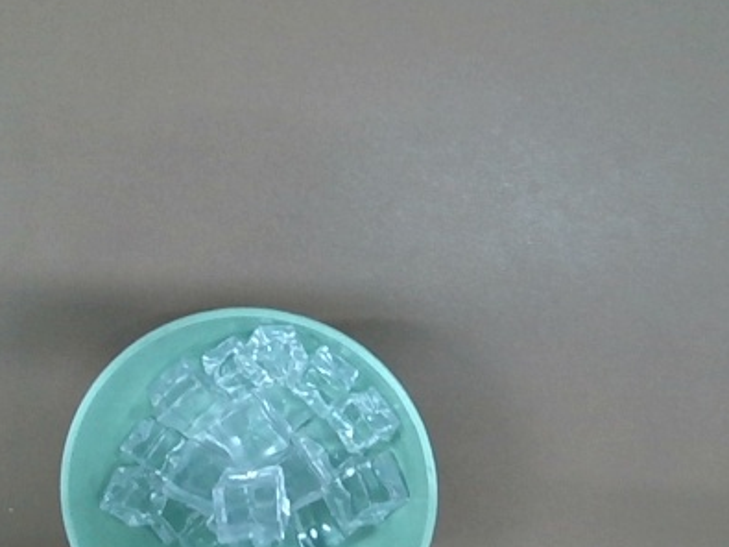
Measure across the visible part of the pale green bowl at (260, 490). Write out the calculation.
True span: about 13.3 cm
Edges: (61, 490), (436, 490)
Span in the image = 436 - 61 = 375 px
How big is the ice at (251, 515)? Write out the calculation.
True span: about 3.1 cm
Edges: (248, 469), (253, 545)
Span in the image = sqrt((253 - 248)^2 + (545 - 469)^2) = 76 px
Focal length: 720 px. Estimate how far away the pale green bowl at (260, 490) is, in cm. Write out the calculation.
Depth = focal length * true span / span in the image = 720 * 13.3 / 375 = 25.5 cm
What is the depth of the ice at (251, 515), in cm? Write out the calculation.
Depth = focal length * true span / span in the image = 720 * 3.1 / 76 = 29.4 cm
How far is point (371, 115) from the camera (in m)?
0.289
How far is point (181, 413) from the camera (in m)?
0.274
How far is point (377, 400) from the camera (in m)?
0.268
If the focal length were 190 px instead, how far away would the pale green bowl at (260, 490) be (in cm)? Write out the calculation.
Depth = focal length * true span / span in the image = 190 * 13.3 / 375 = 6.7 cm
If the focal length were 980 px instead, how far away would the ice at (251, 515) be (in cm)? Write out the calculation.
Depth = focal length * true span / span in the image = 980 * 3.1 / 76 = 40.0 cm
